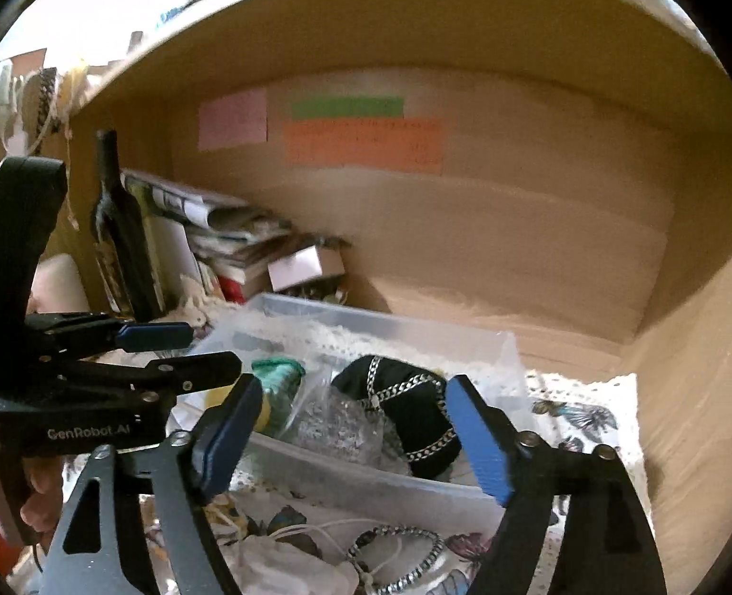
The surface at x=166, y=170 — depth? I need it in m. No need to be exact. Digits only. 0.41
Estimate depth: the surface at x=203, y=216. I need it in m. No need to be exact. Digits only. 0.27
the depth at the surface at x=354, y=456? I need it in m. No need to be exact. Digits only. 0.16
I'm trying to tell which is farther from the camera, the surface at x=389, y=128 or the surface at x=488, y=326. surface at x=488, y=326
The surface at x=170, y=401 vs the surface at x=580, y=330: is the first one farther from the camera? No.
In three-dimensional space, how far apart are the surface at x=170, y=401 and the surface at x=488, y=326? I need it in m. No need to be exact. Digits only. 0.36
